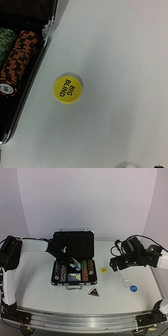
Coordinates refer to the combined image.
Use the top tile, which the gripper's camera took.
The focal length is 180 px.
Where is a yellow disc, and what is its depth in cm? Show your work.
Pixel: (68, 89)
Edges: (53, 89), (81, 89)
Size in the image = 81 − 53 = 28 px
True size ≈ 4.9 cm
Depth = focal length × true size ÷ size in the image = 180 × 4.9 ÷ 28 = 31.5 cm
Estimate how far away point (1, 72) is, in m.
0.281
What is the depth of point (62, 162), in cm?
28.0
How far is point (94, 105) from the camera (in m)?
0.312
